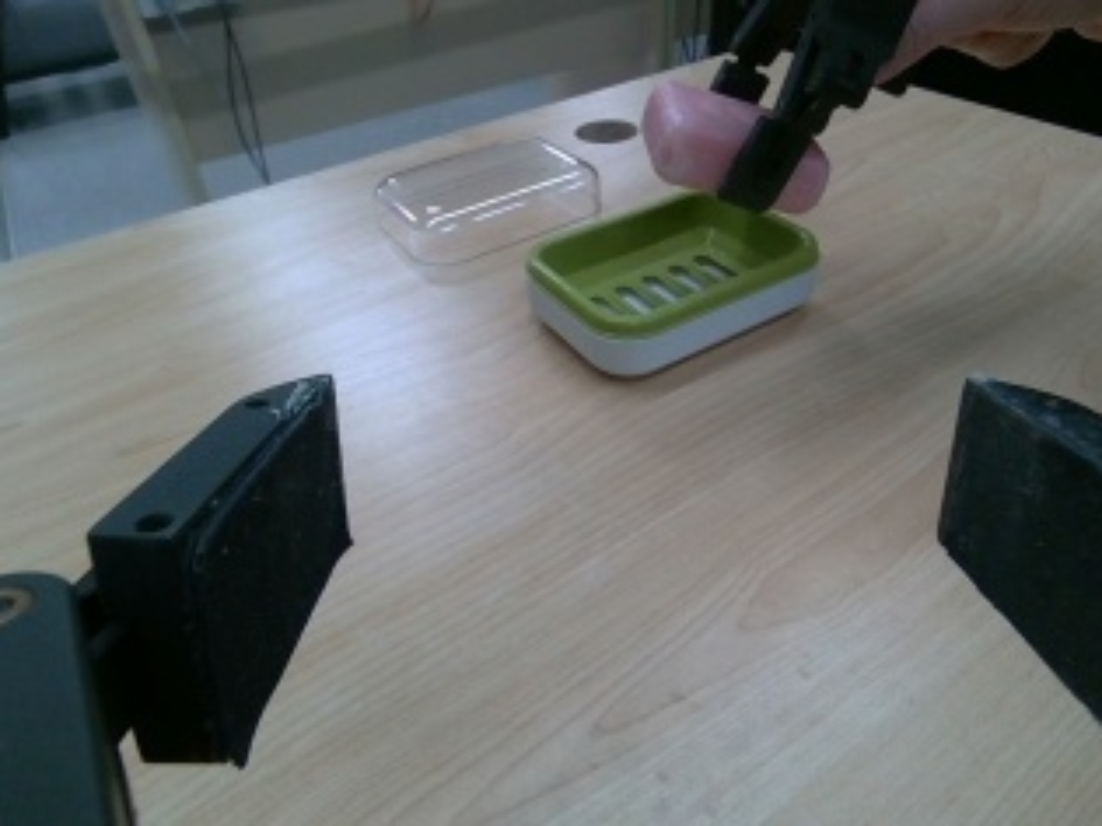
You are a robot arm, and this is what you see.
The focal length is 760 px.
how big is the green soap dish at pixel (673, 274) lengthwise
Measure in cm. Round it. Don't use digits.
Thirteen centimetres

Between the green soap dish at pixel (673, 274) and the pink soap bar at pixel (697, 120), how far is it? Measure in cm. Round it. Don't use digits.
Nine centimetres

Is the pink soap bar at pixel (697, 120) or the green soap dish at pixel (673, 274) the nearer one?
The pink soap bar

